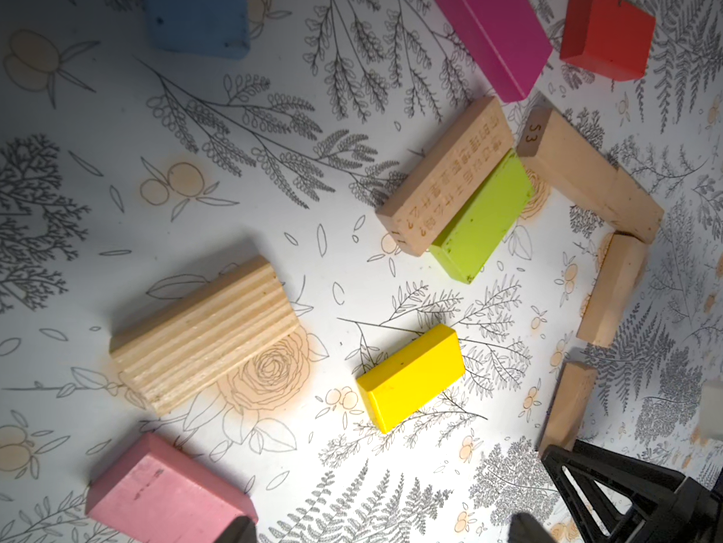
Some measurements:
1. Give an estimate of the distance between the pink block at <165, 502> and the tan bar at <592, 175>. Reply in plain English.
As the crow flies, the pink block at <165, 502> to the tan bar at <592, 175> is 26.5 cm.
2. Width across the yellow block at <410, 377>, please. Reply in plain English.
The true width of the yellow block at <410, 377> is 3.1 cm.
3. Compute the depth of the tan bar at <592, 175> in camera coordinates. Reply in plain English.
The depth of the tan bar at <592, 175> is 22.9 cm.
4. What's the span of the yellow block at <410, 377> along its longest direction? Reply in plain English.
Taking its longest dimension, the yellow block at <410, 377> measures about 6.0 cm.
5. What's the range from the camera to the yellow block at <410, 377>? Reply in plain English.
The yellow block at <410, 377> is at a depth of 19.9 cm.
